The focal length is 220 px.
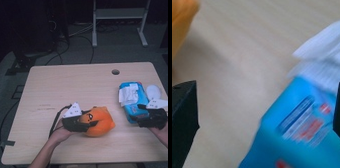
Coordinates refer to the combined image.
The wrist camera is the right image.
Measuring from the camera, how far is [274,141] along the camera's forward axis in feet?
0.43

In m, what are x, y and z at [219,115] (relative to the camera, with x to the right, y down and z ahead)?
(-0.035, 0.030, 0.205)

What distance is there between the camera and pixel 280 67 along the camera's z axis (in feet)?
0.81

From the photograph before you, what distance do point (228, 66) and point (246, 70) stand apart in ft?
0.07

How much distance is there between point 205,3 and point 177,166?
28.7cm

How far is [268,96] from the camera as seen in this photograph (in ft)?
0.73

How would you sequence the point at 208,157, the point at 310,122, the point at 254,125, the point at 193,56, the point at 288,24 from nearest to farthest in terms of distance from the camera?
the point at 310,122
the point at 208,157
the point at 254,125
the point at 193,56
the point at 288,24

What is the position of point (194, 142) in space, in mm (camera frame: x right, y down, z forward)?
(-53, 50, 187)

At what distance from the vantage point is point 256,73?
0.24 meters

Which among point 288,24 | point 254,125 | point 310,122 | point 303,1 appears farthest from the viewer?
point 303,1

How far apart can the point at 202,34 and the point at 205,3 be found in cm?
7.1

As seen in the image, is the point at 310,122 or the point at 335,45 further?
the point at 335,45

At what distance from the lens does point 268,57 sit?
0.846 ft

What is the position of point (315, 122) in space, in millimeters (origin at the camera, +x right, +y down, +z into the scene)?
(36, 23, 138)

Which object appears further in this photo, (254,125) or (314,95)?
(254,125)

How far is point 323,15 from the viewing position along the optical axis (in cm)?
31.7

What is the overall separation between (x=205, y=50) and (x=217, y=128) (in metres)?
0.10

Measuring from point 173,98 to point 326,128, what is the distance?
0.09m

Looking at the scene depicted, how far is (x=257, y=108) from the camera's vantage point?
0.21 metres

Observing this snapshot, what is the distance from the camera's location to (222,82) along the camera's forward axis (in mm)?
230

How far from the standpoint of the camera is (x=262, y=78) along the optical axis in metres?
0.24

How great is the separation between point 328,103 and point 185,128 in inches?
4.05

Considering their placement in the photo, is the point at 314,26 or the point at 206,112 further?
the point at 314,26
